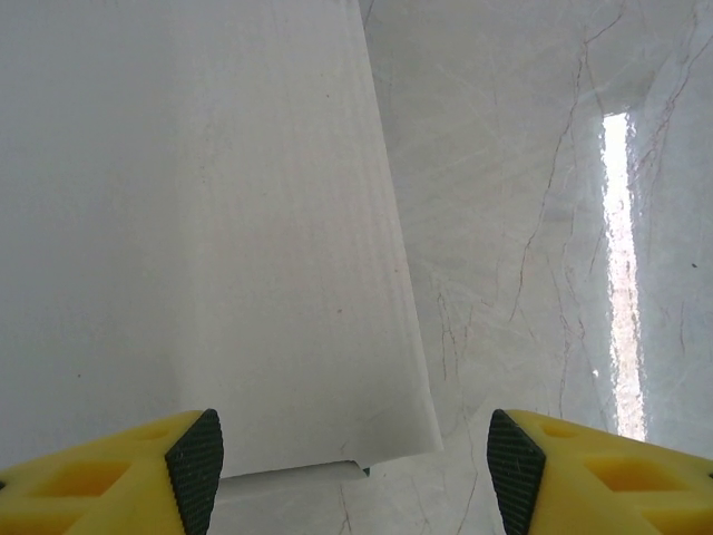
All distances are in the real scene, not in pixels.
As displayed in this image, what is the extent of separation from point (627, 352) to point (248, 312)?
5.25 inches

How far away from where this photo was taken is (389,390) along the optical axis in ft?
0.43

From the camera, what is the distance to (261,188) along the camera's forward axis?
13.4cm

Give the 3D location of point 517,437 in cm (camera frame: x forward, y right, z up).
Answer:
(7.7, 3.0, -3.0)

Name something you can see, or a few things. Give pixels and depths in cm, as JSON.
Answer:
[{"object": "box", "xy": [202, 222], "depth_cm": 13.5}]

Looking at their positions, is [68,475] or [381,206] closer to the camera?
[68,475]

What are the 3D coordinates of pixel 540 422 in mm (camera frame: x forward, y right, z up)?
(80, 35, -28)

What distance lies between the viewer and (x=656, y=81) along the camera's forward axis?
15.6 cm

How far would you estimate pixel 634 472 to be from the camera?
68 mm

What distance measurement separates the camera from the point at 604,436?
0.243 ft

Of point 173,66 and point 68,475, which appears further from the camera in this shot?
point 173,66

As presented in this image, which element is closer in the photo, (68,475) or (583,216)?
(68,475)

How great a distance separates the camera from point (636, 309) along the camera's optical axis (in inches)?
6.11

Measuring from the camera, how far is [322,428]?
13.3cm

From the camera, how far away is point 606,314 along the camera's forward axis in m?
0.16

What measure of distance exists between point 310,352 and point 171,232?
5.7 cm

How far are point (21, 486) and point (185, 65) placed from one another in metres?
0.12

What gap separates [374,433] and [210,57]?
0.416ft
